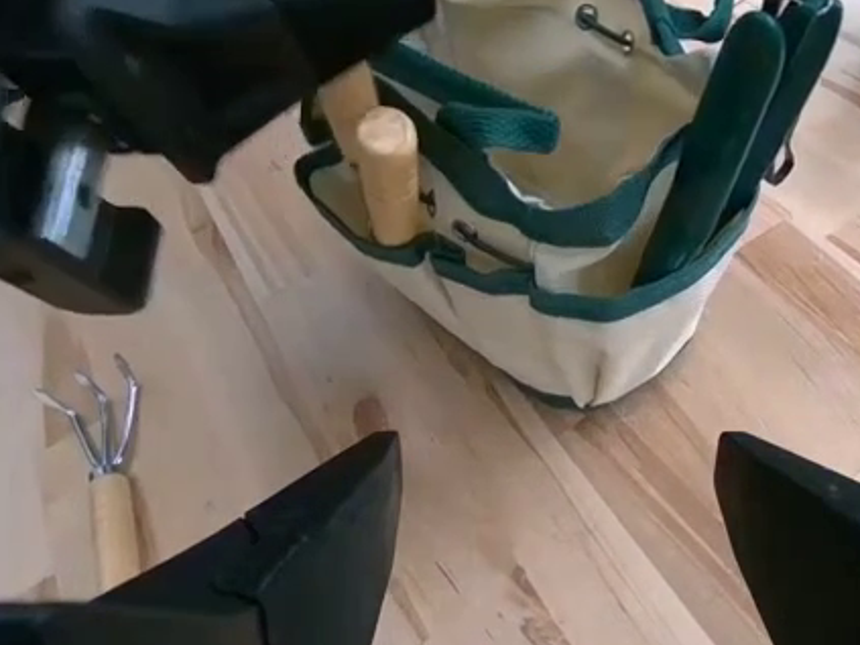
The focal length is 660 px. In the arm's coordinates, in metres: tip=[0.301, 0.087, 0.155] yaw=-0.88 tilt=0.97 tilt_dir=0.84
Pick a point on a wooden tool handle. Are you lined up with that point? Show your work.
Wooden tool handle: at (348, 96)
Going straight down, the gripper lands at: (628, 643)
Offset right in the image ≈ -0.061 m
Offset up in the image ≈ 0.123 m
Image right, in the arm's axes = (cos(yaw), sin(yaw)) = (cos(-0.88), sin(-0.88)) = (0.637, -0.771)
Image up, in the arm's axes = (-sin(yaw), cos(yaw)) = (0.771, 0.637)
Move = offset right * image right + offset up * image up = -0.061 * (0.637, -0.771) + 0.123 * (0.771, 0.637) = (0.056, 0.125) m
New position = tip + move = (0.301, 0.087) + (0.056, 0.125) = (0.357, 0.212) m
Length of the move = sqrt(0.056^2 + 0.125^2) = 0.137 m
Lined up (within 0.02 m)? 0.137 >= 0.02, so no
